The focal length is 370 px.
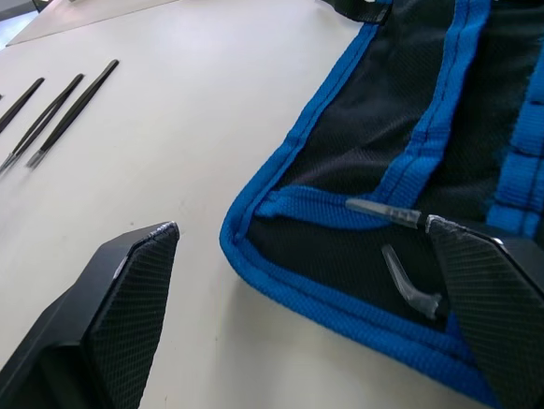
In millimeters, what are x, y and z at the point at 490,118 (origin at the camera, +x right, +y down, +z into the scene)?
(70, -27, 116)

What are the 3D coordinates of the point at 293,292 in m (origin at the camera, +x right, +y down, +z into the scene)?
(0.007, 0.027, 0.112)

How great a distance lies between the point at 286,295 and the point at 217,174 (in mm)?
79

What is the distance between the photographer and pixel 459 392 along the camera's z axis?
0.087 metres

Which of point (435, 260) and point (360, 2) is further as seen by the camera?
point (360, 2)

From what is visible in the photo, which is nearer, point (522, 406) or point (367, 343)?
point (522, 406)

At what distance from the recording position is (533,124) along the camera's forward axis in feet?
0.350

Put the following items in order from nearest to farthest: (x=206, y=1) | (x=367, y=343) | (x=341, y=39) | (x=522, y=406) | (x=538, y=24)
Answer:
(x=522, y=406), (x=367, y=343), (x=538, y=24), (x=341, y=39), (x=206, y=1)

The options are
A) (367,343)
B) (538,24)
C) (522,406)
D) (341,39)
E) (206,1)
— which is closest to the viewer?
(522,406)

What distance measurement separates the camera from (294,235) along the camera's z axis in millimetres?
122

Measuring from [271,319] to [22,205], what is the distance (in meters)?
0.204

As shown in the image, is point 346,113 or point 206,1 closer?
point 346,113

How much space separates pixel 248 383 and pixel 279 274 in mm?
34

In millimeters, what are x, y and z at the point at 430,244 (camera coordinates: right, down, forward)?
(44, 11, 101)

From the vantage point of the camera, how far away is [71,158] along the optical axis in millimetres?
243

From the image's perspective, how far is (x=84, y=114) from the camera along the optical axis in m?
0.273

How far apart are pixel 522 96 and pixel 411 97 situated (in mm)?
34

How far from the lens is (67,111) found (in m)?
0.279

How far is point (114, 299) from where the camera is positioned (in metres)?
0.063

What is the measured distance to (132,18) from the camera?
35.2 centimetres

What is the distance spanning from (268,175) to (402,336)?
75 millimetres

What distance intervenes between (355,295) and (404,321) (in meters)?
0.015

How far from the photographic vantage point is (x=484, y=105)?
12.0cm
